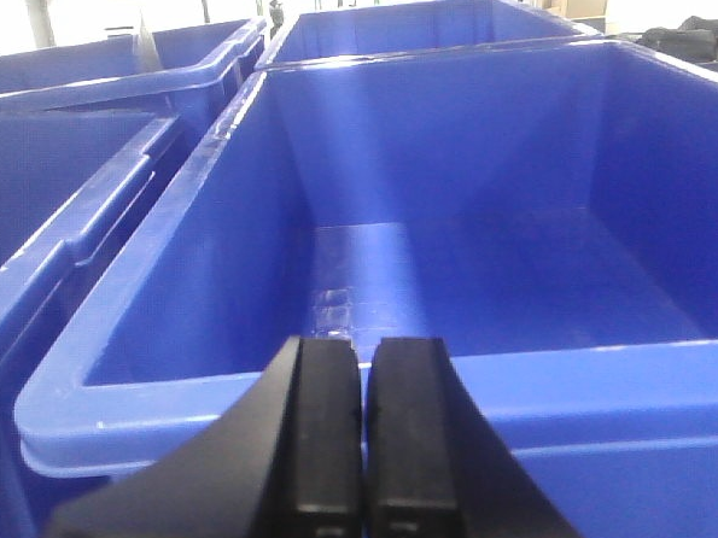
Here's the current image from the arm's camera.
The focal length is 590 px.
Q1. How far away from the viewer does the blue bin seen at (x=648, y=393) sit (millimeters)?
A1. roughly 156 millimeters

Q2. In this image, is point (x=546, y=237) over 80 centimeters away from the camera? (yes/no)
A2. no

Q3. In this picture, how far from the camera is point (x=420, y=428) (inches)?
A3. roughly 3.5 inches

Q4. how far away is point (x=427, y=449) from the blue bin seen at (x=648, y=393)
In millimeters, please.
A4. roughly 97 millimeters

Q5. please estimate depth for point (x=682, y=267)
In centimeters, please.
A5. roughly 46.0 centimeters

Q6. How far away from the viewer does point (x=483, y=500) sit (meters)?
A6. roughly 0.073 meters

